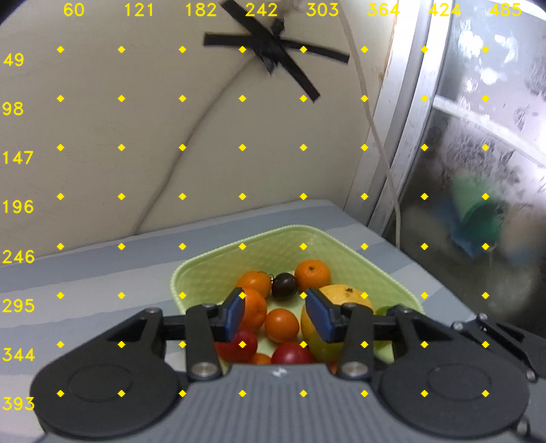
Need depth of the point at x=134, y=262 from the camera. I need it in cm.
26.2 cm

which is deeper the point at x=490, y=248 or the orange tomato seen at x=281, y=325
the point at x=490, y=248

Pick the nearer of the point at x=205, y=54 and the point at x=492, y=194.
the point at x=205, y=54

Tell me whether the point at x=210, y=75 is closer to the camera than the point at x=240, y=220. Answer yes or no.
yes

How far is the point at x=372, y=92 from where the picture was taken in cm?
39.5 cm

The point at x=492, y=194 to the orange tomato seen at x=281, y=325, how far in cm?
41.1 cm

